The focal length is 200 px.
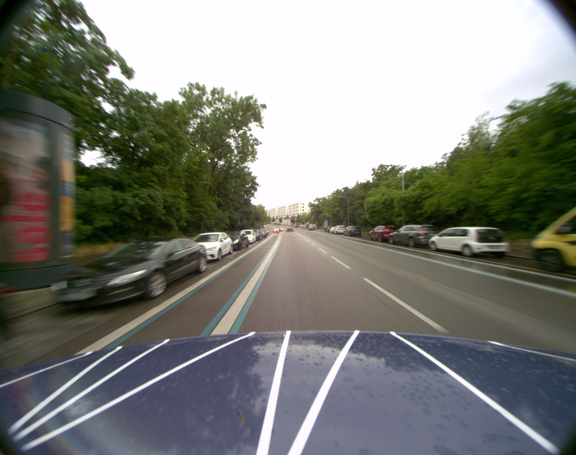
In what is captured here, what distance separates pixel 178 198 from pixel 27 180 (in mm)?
13589

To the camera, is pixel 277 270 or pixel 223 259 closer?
pixel 277 270

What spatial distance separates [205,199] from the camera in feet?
77.9

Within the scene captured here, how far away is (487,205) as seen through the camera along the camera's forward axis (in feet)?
43.0

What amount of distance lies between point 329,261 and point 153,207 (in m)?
11.8

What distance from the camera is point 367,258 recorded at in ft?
34.6

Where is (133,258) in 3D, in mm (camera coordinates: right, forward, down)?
(-4790, 6206, 879)

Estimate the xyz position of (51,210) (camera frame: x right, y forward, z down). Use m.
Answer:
(-6.20, 5.27, -0.51)

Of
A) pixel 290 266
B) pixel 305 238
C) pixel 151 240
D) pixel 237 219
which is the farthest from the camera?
pixel 237 219

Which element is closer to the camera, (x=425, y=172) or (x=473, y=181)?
(x=473, y=181)

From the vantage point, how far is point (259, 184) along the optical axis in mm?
45896

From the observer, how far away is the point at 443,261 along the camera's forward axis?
37.6ft

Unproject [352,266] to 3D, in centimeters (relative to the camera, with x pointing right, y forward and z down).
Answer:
(259, 826, 151)

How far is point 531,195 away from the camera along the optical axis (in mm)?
9665

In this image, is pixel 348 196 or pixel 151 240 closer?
pixel 151 240

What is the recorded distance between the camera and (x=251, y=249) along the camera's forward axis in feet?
54.9

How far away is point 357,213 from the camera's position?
40.1 metres

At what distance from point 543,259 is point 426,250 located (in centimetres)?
724

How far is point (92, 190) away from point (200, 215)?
985 centimetres

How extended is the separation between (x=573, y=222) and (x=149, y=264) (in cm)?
1192

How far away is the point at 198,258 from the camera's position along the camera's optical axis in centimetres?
720

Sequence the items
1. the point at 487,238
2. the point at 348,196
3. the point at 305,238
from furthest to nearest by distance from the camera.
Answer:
the point at 348,196
the point at 305,238
the point at 487,238

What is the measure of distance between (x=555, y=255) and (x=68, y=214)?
14.9 metres
